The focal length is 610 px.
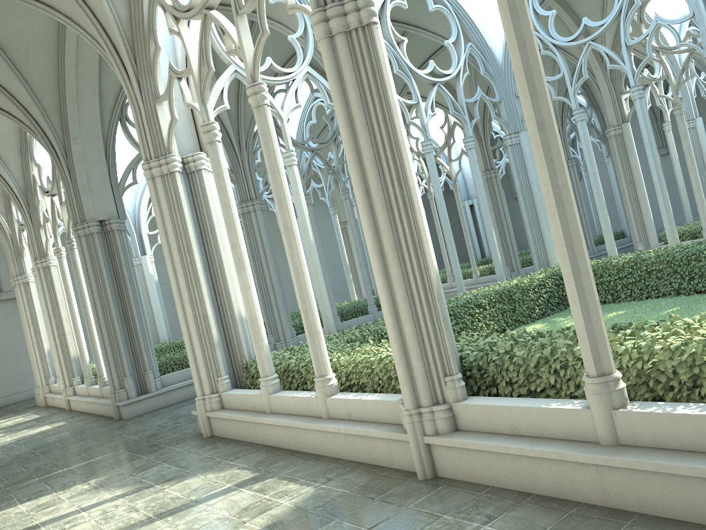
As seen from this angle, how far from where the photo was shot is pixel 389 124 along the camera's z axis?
202 inches

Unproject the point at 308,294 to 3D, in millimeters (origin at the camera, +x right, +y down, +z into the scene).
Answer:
(-481, 317, 6616)

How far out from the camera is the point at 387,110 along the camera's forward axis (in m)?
5.13

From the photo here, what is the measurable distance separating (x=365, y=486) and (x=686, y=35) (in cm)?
1495

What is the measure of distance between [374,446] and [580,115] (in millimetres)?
9655

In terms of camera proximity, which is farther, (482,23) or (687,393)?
(482,23)

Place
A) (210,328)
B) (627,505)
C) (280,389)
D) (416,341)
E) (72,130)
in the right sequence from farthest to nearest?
(72,130) > (210,328) > (280,389) > (416,341) > (627,505)

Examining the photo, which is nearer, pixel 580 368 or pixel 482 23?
pixel 580 368

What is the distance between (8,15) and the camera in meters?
10.7

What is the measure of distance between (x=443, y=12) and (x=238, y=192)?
20.5 feet

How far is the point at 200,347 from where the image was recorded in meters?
8.81

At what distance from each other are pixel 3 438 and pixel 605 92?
1734cm

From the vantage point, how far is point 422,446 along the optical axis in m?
5.12

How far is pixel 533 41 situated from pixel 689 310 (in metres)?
6.95

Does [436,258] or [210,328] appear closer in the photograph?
[210,328]

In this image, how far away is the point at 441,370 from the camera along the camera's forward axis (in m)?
5.10

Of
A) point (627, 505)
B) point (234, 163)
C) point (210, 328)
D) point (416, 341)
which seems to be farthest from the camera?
point (234, 163)

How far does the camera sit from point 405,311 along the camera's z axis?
16.9ft

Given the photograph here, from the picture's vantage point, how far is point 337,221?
2013 cm

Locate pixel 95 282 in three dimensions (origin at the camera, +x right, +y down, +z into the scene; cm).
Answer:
(-526, 36, 1249)

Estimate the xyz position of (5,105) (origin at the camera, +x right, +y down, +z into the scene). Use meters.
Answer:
(-7.24, -3.31, 12.72)

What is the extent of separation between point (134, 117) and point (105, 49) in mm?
1042

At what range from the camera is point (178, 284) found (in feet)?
29.1
